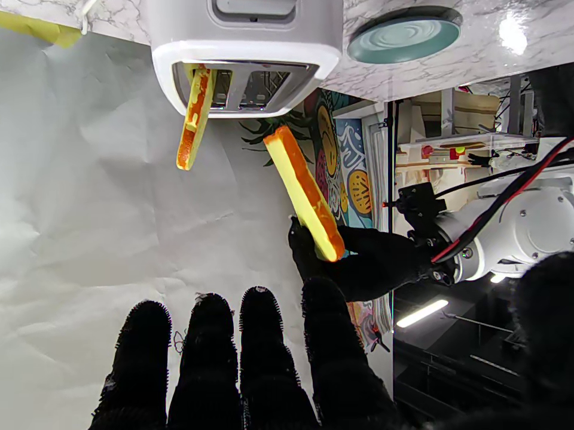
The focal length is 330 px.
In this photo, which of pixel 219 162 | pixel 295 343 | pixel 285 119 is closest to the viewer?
pixel 219 162

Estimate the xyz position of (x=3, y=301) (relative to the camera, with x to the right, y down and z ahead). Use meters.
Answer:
(-0.592, 0.182, 0.649)

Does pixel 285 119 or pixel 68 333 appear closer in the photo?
pixel 68 333

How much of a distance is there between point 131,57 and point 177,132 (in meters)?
0.220

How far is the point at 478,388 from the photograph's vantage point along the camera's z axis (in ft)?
11.002

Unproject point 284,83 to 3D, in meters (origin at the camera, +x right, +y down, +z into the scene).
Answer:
(-0.003, -0.114, 0.286)

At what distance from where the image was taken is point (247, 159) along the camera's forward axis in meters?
1.044

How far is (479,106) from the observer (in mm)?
3016

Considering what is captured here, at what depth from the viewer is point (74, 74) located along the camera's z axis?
0.759 meters

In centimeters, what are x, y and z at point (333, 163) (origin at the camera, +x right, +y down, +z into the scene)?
(18.5, -20.3, 131.4)

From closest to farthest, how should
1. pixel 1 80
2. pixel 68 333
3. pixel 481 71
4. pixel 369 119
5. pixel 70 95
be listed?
pixel 1 80, pixel 68 333, pixel 70 95, pixel 481 71, pixel 369 119

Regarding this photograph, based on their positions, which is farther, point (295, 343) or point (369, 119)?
point (369, 119)

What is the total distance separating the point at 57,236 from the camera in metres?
0.730

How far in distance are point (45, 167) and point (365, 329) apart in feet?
4.152

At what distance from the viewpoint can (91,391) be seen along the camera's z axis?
704 millimetres

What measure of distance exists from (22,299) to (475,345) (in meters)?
4.634

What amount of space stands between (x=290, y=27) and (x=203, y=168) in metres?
0.793

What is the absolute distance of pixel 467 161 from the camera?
280.9cm

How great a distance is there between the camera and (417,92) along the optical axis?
993 mm

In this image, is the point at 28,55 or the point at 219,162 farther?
the point at 219,162

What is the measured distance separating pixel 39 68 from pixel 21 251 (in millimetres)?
397

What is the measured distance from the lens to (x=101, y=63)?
2.664 feet

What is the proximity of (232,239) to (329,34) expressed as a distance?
79.0cm
